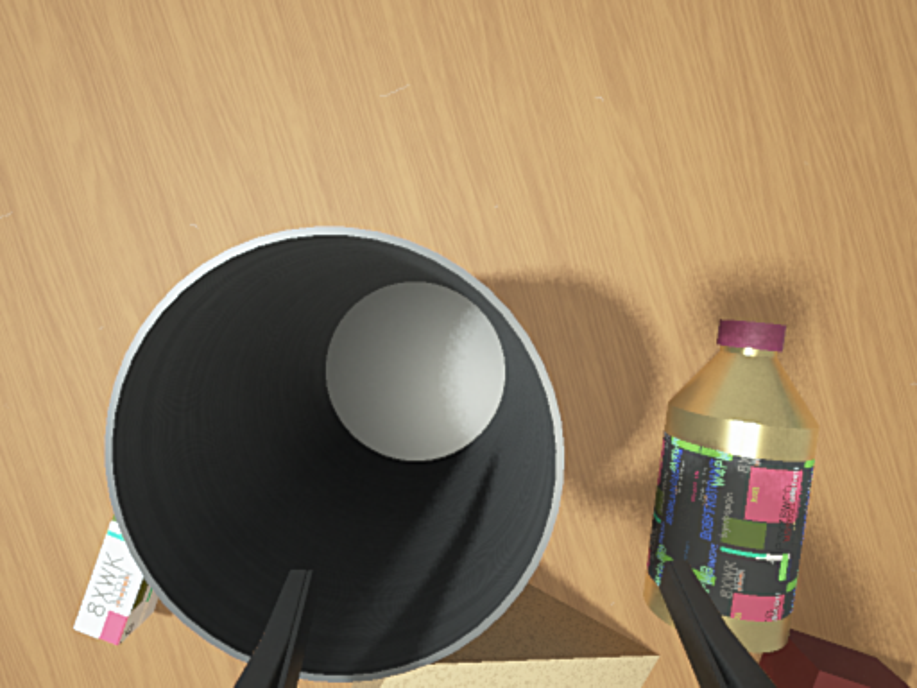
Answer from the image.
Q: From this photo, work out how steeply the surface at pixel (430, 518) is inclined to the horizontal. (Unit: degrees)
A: 89
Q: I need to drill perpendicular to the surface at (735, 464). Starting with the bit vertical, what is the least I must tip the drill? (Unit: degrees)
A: 24
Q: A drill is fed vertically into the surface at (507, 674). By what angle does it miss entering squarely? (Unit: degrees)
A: 39
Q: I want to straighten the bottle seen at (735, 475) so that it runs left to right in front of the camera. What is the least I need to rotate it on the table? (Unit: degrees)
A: 84
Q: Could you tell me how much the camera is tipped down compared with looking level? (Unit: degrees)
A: 86
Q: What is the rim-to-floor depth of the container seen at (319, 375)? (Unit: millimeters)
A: 185
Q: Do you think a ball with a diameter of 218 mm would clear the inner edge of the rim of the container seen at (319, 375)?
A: No
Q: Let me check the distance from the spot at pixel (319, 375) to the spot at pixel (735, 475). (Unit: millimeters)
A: 213
